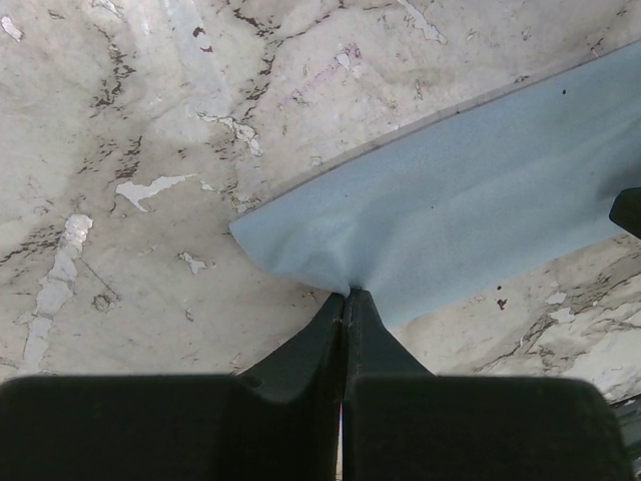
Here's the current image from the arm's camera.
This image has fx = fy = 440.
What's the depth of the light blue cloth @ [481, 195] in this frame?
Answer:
14.5 cm
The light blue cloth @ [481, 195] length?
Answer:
12.9 cm
